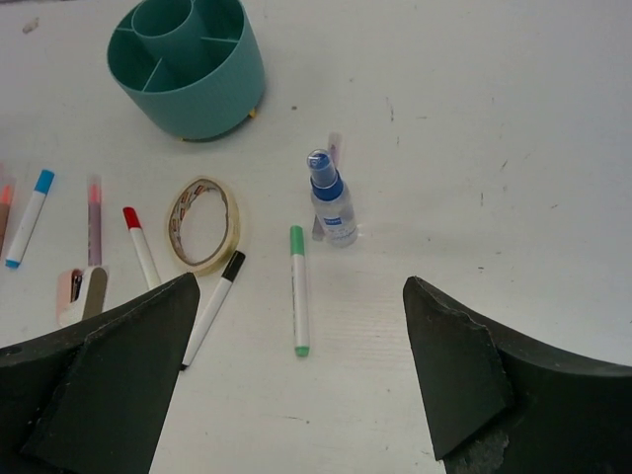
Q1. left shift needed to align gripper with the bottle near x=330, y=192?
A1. no

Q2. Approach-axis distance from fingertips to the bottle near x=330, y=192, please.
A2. 5.0 in

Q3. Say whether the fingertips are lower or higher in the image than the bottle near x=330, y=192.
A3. lower

